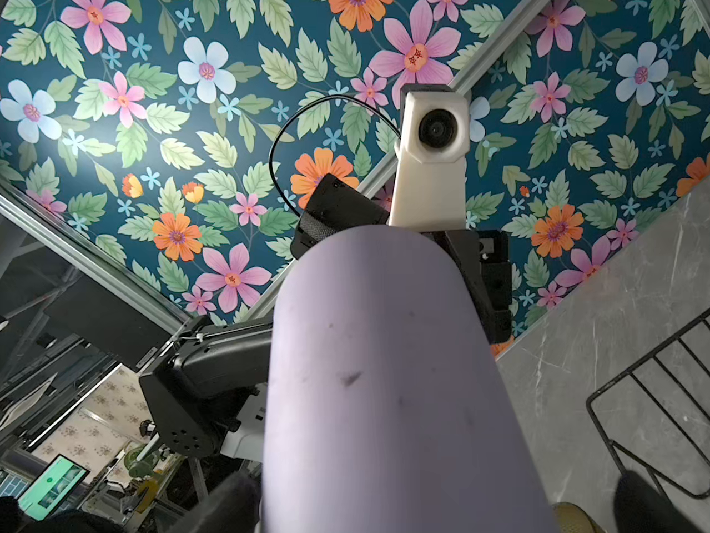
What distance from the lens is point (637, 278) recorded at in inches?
20.13

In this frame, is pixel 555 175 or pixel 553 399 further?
pixel 555 175

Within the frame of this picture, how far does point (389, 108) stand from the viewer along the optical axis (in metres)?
0.641

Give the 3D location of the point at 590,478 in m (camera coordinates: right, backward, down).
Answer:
(0.279, -0.391, 0.237)

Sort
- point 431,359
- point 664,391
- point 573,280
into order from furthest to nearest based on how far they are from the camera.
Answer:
point 573,280
point 664,391
point 431,359

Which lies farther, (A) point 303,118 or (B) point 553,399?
(A) point 303,118

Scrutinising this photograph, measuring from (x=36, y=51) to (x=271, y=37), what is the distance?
0.369 meters

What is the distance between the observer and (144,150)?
0.740m

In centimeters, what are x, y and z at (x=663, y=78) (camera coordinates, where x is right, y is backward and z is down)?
(51.6, -54.2, -29.7)

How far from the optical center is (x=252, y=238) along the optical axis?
2.507ft

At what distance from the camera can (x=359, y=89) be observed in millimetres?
640

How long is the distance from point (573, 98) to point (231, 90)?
573 millimetres

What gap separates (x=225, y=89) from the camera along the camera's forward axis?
2.230 ft

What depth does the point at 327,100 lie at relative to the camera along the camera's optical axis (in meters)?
0.607

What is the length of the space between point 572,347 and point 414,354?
0.564m

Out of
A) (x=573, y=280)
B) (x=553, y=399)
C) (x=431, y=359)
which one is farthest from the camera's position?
(x=573, y=280)

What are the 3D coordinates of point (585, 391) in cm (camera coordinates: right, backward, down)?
(32.5, -46.9, 16.6)

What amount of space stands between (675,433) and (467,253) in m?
0.365

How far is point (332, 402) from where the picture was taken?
0.090m

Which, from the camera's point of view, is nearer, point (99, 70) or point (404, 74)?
point (404, 74)

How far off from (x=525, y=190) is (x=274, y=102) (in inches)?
18.16

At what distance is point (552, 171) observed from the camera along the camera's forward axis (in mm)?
626

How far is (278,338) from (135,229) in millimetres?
762
